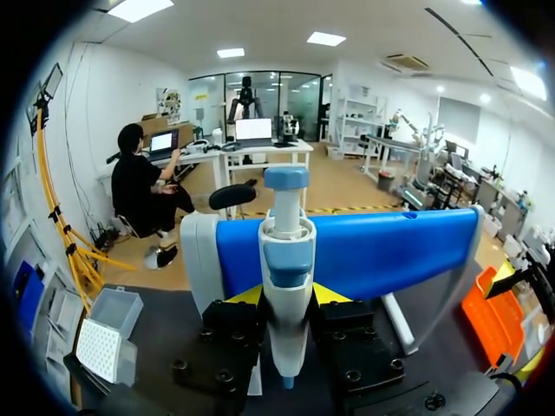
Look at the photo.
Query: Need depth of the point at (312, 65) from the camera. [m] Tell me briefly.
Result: Estimated at 4.06 meters.
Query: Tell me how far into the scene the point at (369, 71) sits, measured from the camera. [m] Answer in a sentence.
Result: It's roughly 3.11 meters from the lens.
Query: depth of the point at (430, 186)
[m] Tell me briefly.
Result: Looks like 2.08 meters.
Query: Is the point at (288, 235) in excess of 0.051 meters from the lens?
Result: yes
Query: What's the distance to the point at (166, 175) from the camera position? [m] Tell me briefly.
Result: 1.14 meters, roughly.
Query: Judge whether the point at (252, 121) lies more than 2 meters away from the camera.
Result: no
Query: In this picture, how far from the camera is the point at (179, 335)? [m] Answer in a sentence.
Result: The point at (179, 335) sits about 0.25 meters away.
